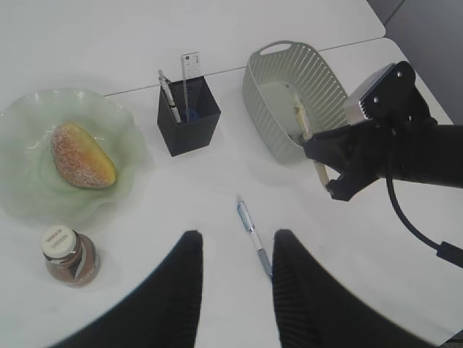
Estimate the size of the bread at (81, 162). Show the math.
True size ≈ 11.0 cm
Opposite edges: (55, 129), (101, 188)
Size in pixels = √((101 − 55)² + (188 − 129)²) = 75 px
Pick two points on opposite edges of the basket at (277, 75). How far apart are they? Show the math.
True size ≈ 17.9 cm
Opposite edges: (254, 122), (333, 73)
Size in pixels = √((333 − 254)² + (122 − 73)²) = 93 px
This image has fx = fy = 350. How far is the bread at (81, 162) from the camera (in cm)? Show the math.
Distance from the camera = focal length × true size ÷ size in pixels = 350 × 11.0 ÷ 75 = 51.3 cm
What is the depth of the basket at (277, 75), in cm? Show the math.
Distance from the camera = focal length × true size ÷ size in pixels = 350 × 17.9 ÷ 93 = 67.4 cm
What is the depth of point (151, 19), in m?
0.75
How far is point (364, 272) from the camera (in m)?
0.61
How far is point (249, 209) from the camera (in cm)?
61.1
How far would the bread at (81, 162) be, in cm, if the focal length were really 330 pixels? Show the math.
Distance from the camera = focal length × true size ÷ size in pixels = 330 × 11.0 ÷ 75 = 48.4 cm
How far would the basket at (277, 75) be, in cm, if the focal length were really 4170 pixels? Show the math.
Distance from the camera = focal length × true size ÷ size in pixels = 4170 × 17.9 ÷ 93 = 802.6 cm
